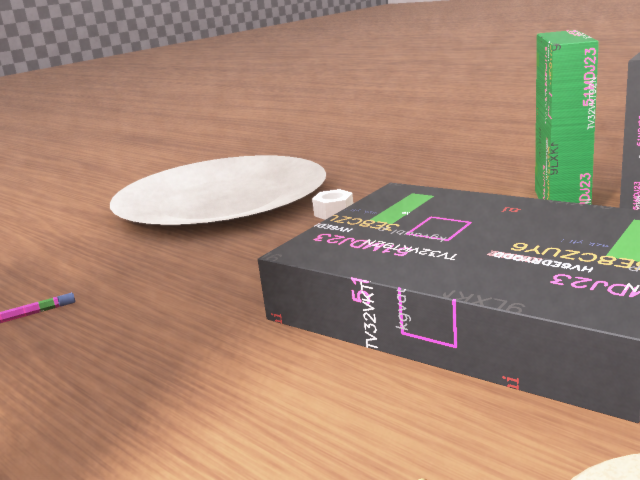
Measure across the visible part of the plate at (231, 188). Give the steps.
Actual size ≈ 25.8 cm
Edges: (110, 205), (325, 175)
Size in pixels = √((325 − 110)² + (205 − 175)²) = 217 px
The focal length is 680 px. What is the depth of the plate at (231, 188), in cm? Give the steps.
Distance = focal length × actual size / size in pixels = 680 × 25.8 / 217 = 80.8 cm
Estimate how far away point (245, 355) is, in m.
0.494
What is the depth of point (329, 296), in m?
0.489
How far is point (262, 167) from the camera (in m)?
0.919
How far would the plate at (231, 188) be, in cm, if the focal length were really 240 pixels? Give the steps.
Distance = focal length × actual size / size in pixels = 240 × 25.8 / 217 = 28.5 cm
